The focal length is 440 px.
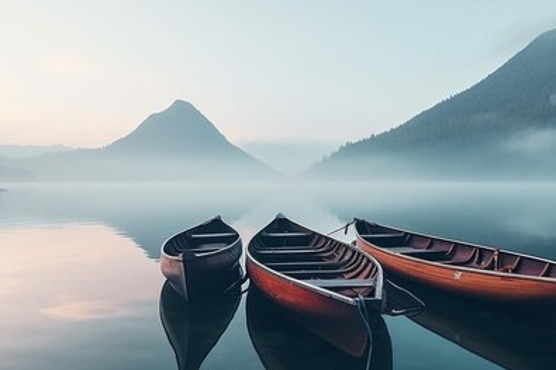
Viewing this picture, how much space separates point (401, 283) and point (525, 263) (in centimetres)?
609

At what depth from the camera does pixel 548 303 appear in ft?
46.4

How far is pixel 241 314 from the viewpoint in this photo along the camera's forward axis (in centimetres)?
1760

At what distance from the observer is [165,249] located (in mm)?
19543

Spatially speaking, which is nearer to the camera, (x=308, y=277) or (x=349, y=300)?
(x=349, y=300)

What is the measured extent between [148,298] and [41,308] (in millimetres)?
4368

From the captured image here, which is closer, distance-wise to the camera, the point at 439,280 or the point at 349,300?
the point at 349,300

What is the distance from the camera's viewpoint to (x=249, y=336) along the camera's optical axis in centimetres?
1498

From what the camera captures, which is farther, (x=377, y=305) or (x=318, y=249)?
(x=318, y=249)

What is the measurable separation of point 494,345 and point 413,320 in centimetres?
330

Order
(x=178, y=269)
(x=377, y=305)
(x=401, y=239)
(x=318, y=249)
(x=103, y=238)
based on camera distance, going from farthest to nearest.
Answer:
(x=103, y=238)
(x=401, y=239)
(x=318, y=249)
(x=178, y=269)
(x=377, y=305)

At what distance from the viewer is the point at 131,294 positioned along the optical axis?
2068 centimetres

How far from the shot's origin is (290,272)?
57.9 feet

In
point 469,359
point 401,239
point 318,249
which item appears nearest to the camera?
point 469,359

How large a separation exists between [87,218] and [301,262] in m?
50.0

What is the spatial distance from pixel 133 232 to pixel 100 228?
5743 millimetres

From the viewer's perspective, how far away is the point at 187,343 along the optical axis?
1436 centimetres

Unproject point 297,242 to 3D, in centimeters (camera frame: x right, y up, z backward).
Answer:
(114, -344, -2579)

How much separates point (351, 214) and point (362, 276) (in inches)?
2273

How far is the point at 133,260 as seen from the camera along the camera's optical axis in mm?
29395

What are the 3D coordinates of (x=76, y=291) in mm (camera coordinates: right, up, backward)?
(-9787, -5244, -21105)

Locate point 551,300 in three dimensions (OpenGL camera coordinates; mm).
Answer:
(8649, -3698, -14022)

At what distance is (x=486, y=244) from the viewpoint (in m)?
36.5
